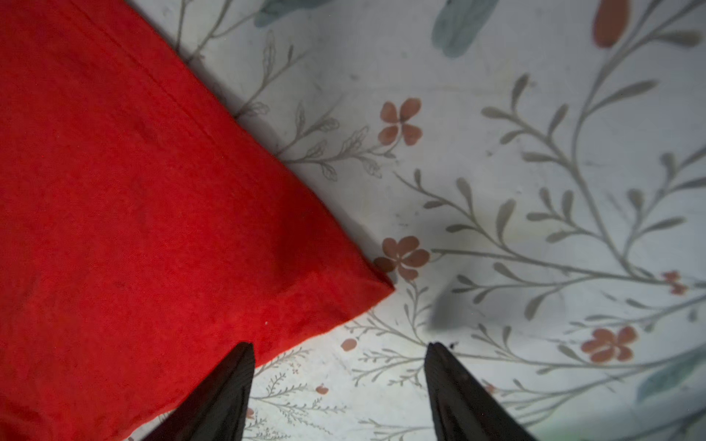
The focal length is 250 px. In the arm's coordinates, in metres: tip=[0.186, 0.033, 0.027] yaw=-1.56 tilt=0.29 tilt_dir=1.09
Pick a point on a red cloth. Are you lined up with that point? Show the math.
Red cloth: pixel (173, 250)
Spot straight below the gripper: (348, 322)
Gap right in the picture ≈ -0.089 m
Gap up in the picture ≈ 0.023 m
Picture right, in the arm's axes = (cos(yaw), sin(yaw)) = (cos(-1.56), sin(-1.56)) = (0.011, -1.000)
Picture up, in the arm's axes = (-sin(yaw), cos(yaw)) = (1.000, 0.011)
Move = gap right * picture right + gap up * picture up = -0.089 * (0.011, -1.000) + 0.023 * (1.000, 0.011) = (0.022, 0.089) m
New position = tip + move = (0.186, 0.033) + (0.022, 0.089) = (0.208, 0.122) m
Distance to move = sqrt(0.022^2 + 0.089^2) = 0.092 m
Lined up (within 0.02 m)? 0.092 >= 0.02, so no
